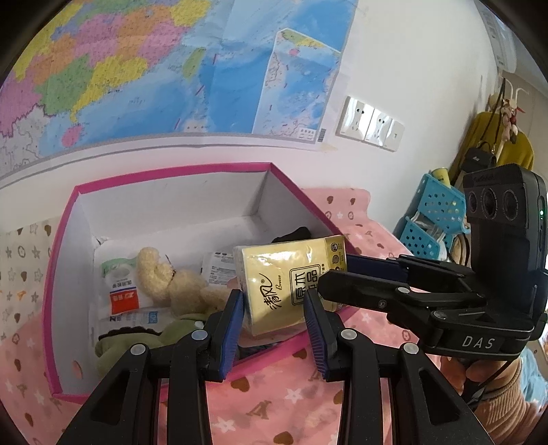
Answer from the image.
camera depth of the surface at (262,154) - 33.5 centimeters.
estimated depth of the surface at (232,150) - 30.3 centimeters.
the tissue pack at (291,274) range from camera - 12.2 centimeters.
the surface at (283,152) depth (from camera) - 34.9 centimeters.
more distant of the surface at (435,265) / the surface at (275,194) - The surface at (275,194).
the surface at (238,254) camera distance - 11.8 centimeters.
